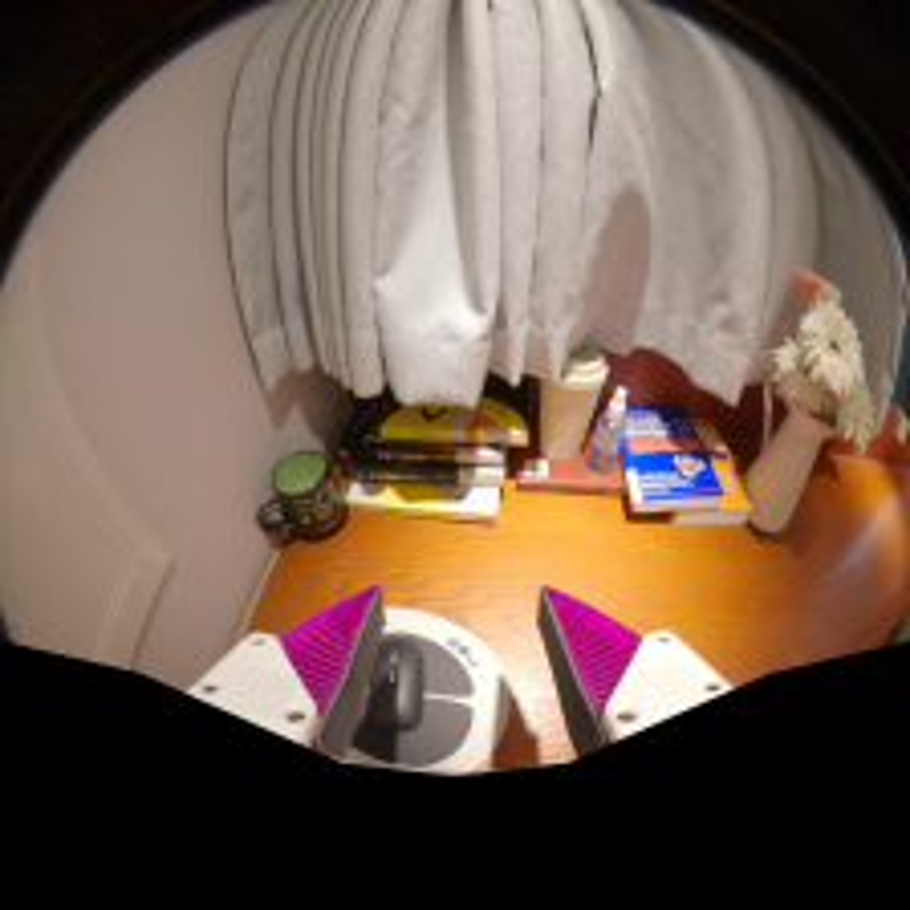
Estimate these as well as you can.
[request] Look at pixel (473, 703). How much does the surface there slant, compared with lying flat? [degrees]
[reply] approx. 1 degree
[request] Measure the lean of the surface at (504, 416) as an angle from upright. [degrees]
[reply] approx. 88 degrees
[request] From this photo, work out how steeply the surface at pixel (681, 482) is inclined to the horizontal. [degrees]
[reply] approx. 6 degrees
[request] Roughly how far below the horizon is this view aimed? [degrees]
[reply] approx. 42 degrees
